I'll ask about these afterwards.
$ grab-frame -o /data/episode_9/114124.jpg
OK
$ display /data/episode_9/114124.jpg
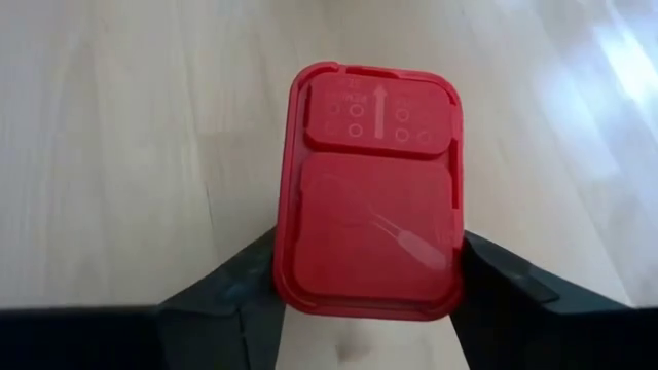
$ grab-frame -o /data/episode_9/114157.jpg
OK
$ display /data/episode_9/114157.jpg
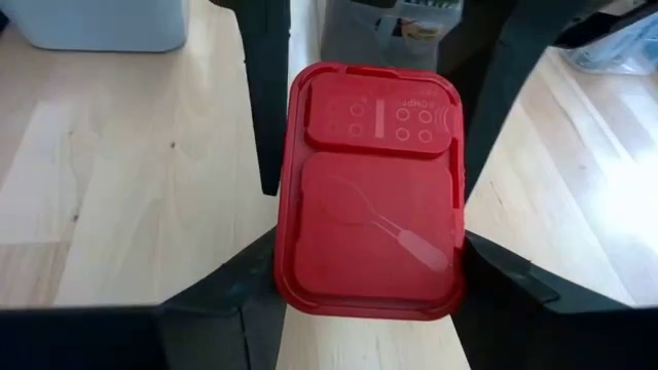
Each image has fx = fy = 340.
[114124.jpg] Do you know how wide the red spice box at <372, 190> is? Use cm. approx. 4.5 centimeters
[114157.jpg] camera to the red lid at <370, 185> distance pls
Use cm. approx. 8.0 centimeters
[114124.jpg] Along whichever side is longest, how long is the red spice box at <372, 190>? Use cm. approx. 6.3 centimeters
